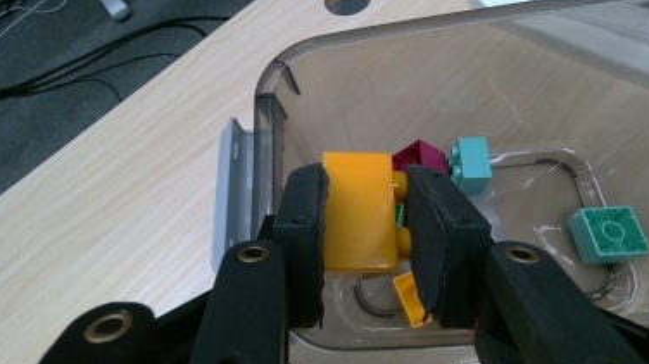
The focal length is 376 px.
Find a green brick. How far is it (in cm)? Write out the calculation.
Location: (611, 233)
Opposite edges: (601, 208), (617, 262)
Apparent size = √((617 - 601)² + (262 - 208)²) = 56 px
Physical size ≈ 3.5 cm
Distance from the camera = focal length × physical size / apparent size = 376 × 3.5 / 56 = 23.5 cm
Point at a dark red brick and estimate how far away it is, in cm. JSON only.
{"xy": [420, 154], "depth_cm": 26.9}
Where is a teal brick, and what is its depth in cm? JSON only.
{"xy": [470, 163], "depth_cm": 25.8}
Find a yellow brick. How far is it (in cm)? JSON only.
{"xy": [359, 207], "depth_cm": 10.4}
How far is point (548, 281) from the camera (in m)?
0.063
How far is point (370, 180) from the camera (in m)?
0.112
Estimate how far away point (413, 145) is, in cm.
27.7
